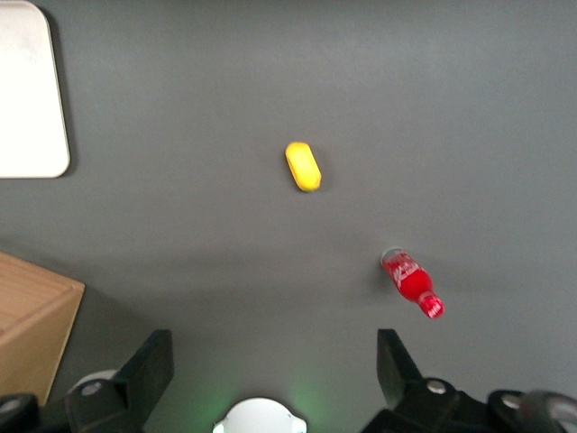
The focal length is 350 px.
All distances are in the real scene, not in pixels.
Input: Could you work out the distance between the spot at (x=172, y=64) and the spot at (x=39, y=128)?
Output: about 24.9 centimeters
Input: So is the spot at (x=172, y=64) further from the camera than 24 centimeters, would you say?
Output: yes
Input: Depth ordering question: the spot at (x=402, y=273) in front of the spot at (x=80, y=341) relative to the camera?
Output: yes
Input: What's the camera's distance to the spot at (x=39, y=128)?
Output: about 57.2 centimeters
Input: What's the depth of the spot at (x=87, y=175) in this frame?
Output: about 59.2 centimeters
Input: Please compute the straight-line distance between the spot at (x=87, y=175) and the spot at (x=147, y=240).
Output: about 14.8 centimeters
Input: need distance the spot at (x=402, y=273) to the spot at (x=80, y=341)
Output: about 61.1 centimeters
